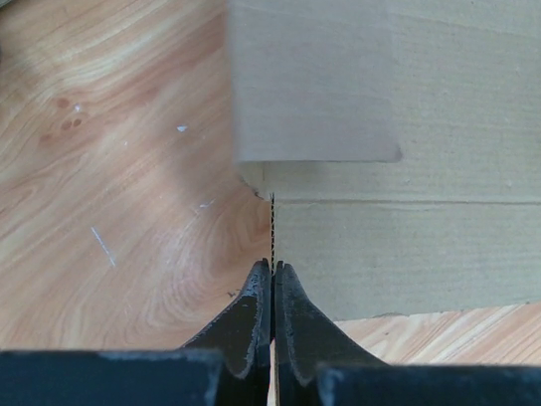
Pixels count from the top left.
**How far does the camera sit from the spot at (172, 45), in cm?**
Roughly 21.6 cm

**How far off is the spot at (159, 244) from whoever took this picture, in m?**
Roughly 0.219 m

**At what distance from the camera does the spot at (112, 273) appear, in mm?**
Roughly 218 mm

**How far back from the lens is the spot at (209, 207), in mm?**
Roughly 220 mm

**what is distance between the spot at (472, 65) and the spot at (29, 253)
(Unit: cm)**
Roughly 24.1 cm

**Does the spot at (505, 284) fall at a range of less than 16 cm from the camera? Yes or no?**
No

